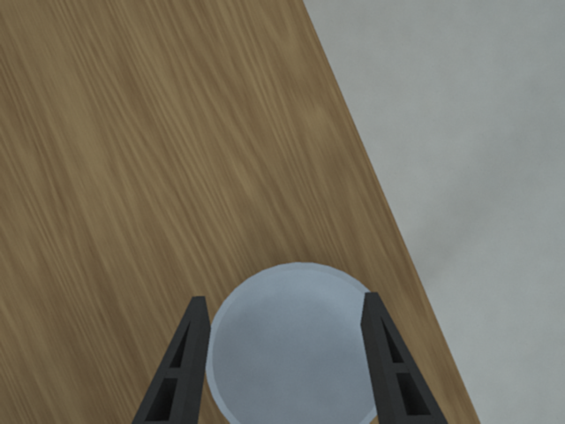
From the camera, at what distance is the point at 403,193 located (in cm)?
108.5

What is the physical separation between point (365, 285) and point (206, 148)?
0.099 meters

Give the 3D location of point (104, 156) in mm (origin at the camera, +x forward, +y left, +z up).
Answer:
(193, 83, 26)

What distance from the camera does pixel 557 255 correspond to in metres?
1.099

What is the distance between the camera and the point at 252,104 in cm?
19.4

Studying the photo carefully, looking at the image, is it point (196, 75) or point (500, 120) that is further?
point (500, 120)

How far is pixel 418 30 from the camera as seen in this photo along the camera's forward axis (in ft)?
3.542

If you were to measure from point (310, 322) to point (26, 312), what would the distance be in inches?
5.18

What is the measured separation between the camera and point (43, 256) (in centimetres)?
19.3

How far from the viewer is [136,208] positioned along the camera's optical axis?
0.193m

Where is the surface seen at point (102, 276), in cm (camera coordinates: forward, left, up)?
(19.3, 8.4, -3.0)

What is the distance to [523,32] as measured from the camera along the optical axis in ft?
3.567

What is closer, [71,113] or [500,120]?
[71,113]

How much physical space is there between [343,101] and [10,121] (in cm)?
15.5

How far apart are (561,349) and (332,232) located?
1.209 m

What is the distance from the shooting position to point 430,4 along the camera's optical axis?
107.9 cm
